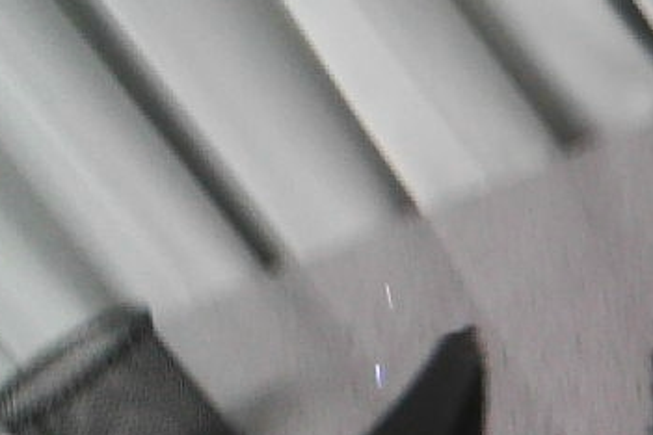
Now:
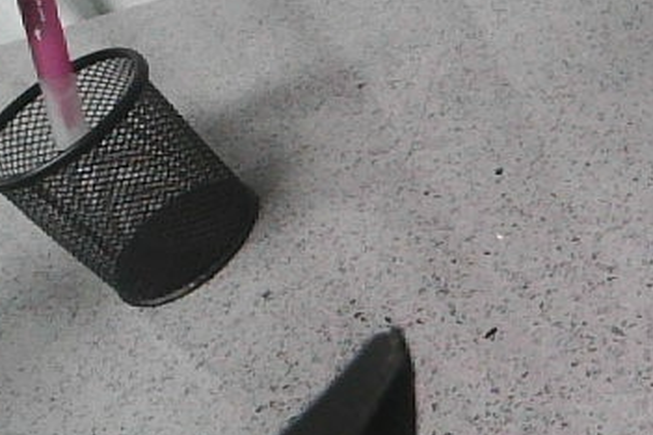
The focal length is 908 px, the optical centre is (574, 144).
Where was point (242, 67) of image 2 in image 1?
[250, 350]
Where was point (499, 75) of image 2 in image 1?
[473, 309]
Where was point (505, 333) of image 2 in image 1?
out of view
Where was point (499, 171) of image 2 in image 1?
hidden
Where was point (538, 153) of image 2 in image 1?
[502, 360]
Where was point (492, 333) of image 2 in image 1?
out of view
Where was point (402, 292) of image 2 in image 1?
out of view
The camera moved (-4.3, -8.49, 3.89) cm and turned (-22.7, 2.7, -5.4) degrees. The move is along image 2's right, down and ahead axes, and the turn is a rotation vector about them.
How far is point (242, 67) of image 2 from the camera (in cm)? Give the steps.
In image 1: (250, 350)
Lens distortion: small
Without the rotation = (250, 350) rotated by (22.7, -2.7, 5.4) degrees = (201, -48)
Disparity in y = -48 - 67 = -115 px
Pixels from centre = -48 - 144 = -192 px
Depth = (focal length · move down - pixels from centre · move ahead) / disparity = (908 · (-8.49) - (-192) · 3.89) / (-115) = (-7708.92 - (-746.88)) / (-115) = -6962.04 / (-115) = 60.5 cm
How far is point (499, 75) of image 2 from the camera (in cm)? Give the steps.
In image 1: (473, 309)
Lens distortion: small
Without the rotation = (473, 309) rotated by (22.7, -2.7, 5.4) degrees = (430, -68)
Disparity in y = -68 - 75 = -143 px
Pixels from centre = -68 - 144 = -212 px
Depth = (focal length · move down - pixels from centre · move ahead) / disparity = (908 · (-8.49) - (-212) · 3.89) / (-143) = (-7708.92 - (-824.68)) / (-143) = -6884.24 / (-143) = 48.1 cm
